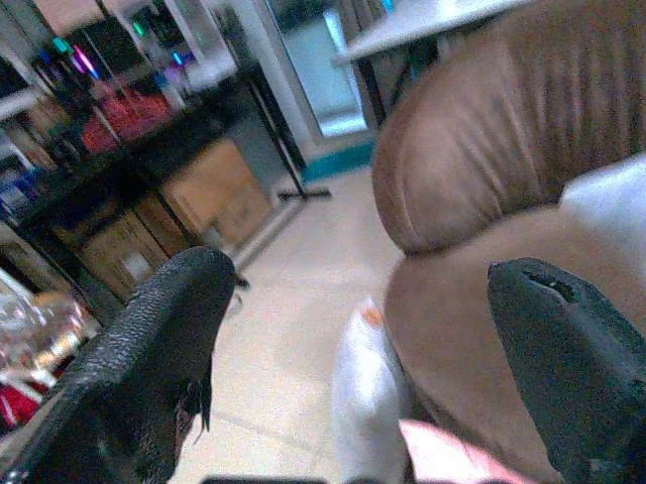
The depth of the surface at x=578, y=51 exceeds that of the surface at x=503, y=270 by 61 centimeters.
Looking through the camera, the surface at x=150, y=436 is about 6 centimeters away.
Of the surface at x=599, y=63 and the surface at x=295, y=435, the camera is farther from the surface at x=295, y=435.
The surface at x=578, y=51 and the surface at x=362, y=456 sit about 81 centimeters from each other.
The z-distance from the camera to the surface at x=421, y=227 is 81 centimeters.
